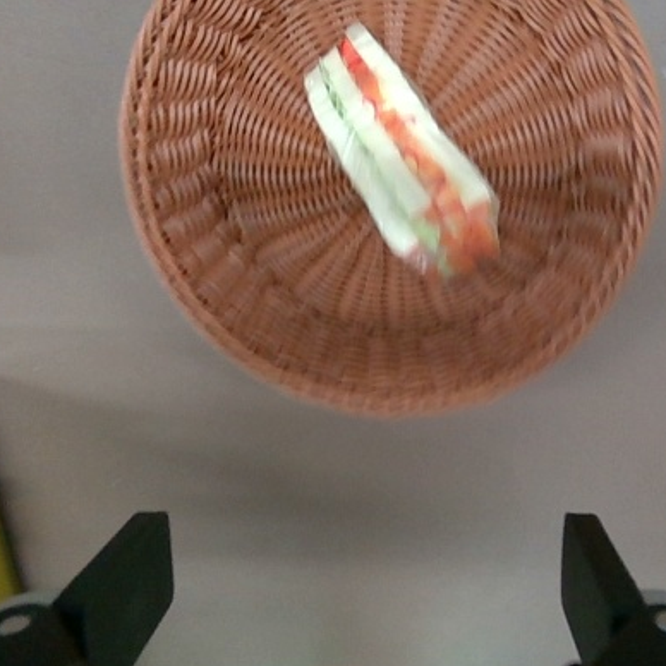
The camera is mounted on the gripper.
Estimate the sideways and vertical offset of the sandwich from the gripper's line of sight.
Right by 0.3 cm, up by 9.0 cm.

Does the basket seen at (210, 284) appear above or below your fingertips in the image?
Above.

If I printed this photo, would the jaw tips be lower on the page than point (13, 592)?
No.

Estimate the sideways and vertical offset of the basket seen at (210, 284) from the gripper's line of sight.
Left by 11.4 cm, up by 2.7 cm.

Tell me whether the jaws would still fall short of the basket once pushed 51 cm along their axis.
No.

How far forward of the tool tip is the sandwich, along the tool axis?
Approximately 16.1 cm.

